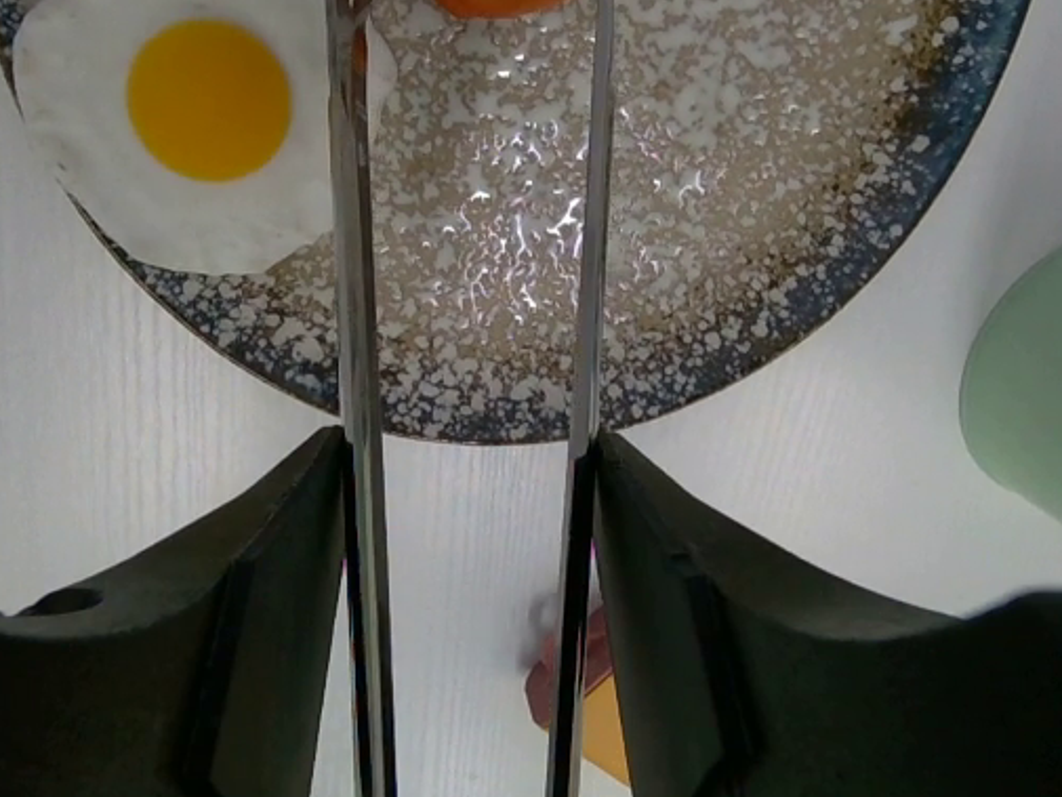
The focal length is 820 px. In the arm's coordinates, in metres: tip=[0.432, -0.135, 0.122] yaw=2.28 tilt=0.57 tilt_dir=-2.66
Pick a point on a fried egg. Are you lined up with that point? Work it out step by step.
Fried egg: at (171, 76)
Where the gripper would land: (428, 310)
Gap right in the picture ≈ -0.064 m
Gap up in the picture ≈ 0.065 m
Picture right, in the arm's axes = (cos(yaw), sin(yaw)) = (cos(2.28), sin(2.28)) = (-0.651, 0.759)
Picture up, in the arm's axes = (-sin(yaw), cos(yaw)) = (-0.759, -0.651)
Move = gap right · picture right + gap up · picture up = -0.064 · (-0.651, 0.759) + 0.065 · (-0.759, -0.651) = (-0.008, -0.091) m
New position = tip + move = (0.432, -0.135) + (-0.008, -0.091) = (0.424, -0.226) m
Length of the move = √((-0.008)² + (-0.091)²) = 0.091 m
Lined up (within 0.02 m)? 0.091 ≥ 0.02, so no
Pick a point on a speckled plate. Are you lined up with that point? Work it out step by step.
Speckled plate: at (810, 66)
Where the gripper would land: (428, 310)
Gap right in the picture ≈ 0.110 m
Gap up in the picture ≈ 0.072 m
Picture right, in the arm's axes = (cos(yaw), sin(yaw)) = (cos(2.28), sin(2.28)) = (-0.651, 0.759)
Picture up, in the arm's axes = (-sin(yaw), cos(yaw)) = (-0.759, -0.651)
Move = gap right · picture right + gap up · picture up = 0.110 · (-0.651, 0.759) + 0.072 · (-0.759, -0.651) = (-0.126, 0.037) m
New position = tip + move = (0.432, -0.135) + (-0.126, 0.037) = (0.306, -0.098) m
Length of the move = √((-0.126)² + 0.037²) = 0.131 m
Lined up (within 0.02 m)? 0.131 ≥ 0.02, so no
